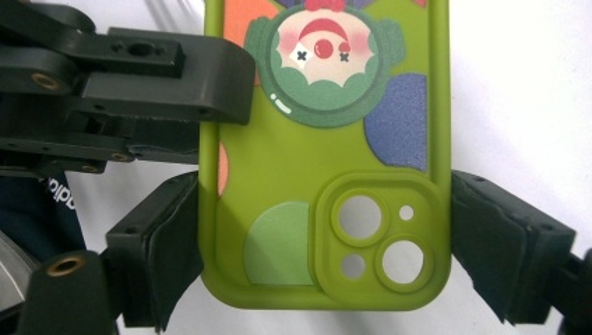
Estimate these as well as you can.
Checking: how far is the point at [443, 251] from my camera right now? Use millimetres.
82
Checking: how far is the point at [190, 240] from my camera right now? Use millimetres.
77
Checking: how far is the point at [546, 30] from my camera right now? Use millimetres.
185
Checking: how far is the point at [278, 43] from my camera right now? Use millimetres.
82
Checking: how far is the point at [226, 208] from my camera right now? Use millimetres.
83
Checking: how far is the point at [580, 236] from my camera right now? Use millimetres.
149
